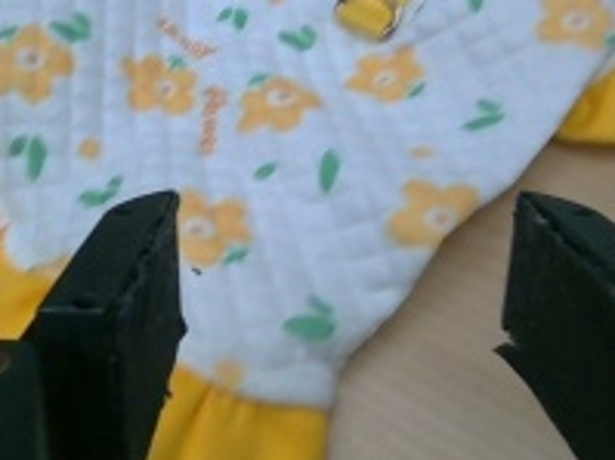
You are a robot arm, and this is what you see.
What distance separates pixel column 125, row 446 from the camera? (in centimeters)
about 7.4 centimeters

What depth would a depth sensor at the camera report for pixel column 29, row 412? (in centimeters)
about 6.1 centimeters

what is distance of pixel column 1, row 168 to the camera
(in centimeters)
about 21.7 centimeters

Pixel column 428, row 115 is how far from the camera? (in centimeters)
about 22.8 centimeters

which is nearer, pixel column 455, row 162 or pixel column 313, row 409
pixel column 313, row 409

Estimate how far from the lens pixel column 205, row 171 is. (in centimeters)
about 21.3 centimeters

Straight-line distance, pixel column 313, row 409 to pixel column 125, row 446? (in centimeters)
about 10.6 centimeters

